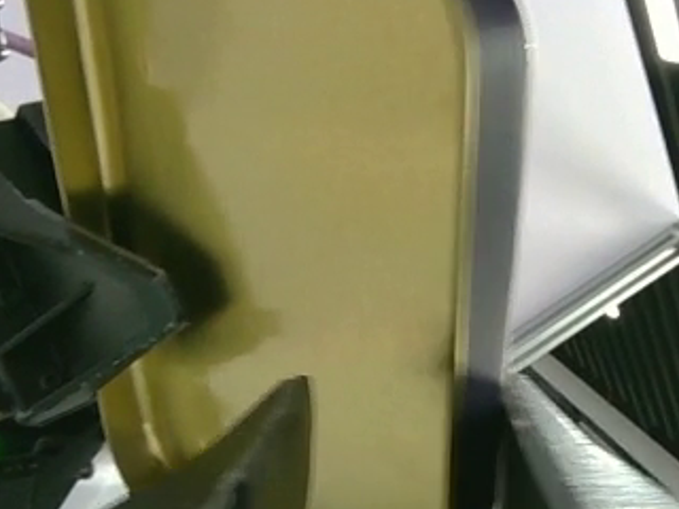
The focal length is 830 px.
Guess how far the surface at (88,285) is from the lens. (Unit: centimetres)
23.1
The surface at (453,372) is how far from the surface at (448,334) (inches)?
0.7
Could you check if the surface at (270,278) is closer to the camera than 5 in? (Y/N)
N
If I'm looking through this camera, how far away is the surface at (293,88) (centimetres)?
16.1
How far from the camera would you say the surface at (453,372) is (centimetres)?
12.3
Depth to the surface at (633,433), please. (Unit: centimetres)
439.9
